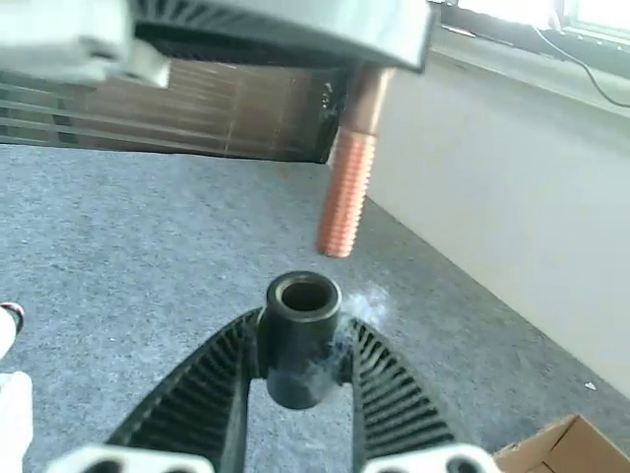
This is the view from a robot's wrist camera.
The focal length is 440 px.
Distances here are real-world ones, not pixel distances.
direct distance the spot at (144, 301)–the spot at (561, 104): 46 cm.
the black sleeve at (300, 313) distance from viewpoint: 11 cm.
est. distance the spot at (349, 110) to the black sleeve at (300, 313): 6 cm.
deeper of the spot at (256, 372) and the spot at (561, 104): The spot at (561, 104).
